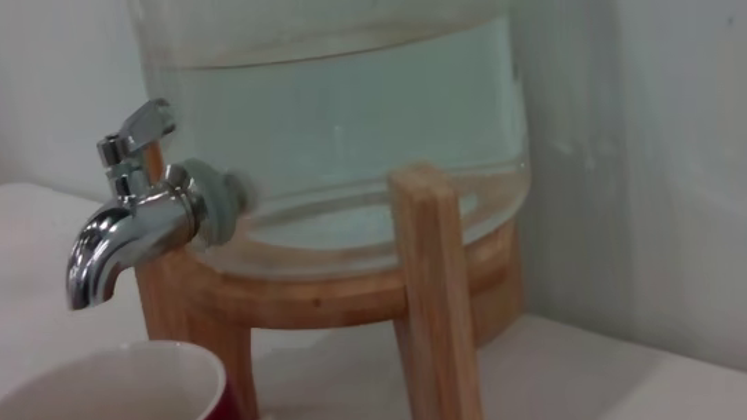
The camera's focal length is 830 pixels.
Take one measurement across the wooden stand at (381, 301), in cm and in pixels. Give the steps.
Real size: about 19.7 cm
Endpoints: (142, 301), (521, 301)
Size in pixels = 521 - 142 = 379 px
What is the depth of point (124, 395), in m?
0.295
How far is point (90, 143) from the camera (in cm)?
75.2
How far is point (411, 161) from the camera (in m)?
0.297
